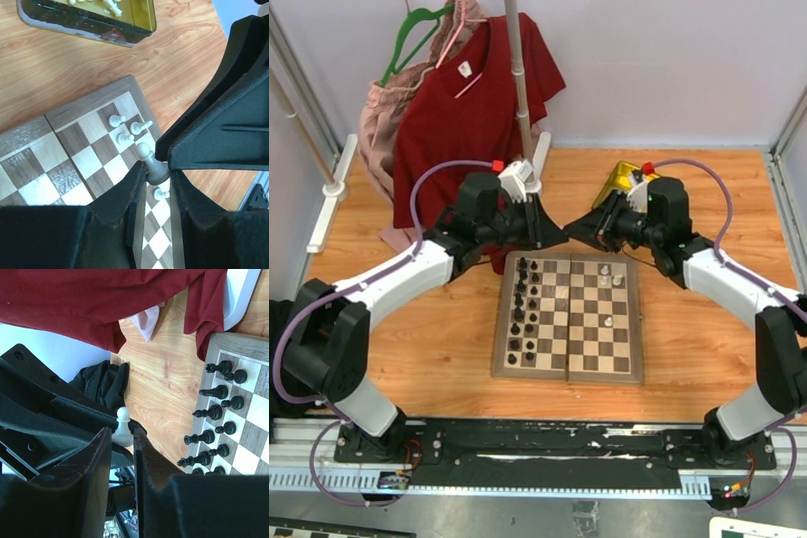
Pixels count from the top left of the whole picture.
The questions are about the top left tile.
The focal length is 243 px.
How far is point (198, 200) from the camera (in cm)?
8.6
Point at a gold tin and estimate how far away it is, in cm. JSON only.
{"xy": [85, 16], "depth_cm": 28.5}
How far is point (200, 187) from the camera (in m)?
0.455
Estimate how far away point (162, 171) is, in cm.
13.4
